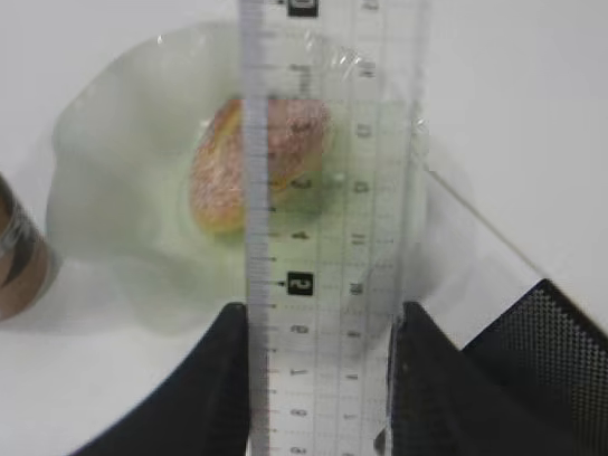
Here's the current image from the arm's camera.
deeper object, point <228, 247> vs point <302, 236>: point <228, 247>
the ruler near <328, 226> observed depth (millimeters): 102
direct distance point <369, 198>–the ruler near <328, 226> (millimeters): 9
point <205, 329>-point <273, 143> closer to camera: point <273, 143>
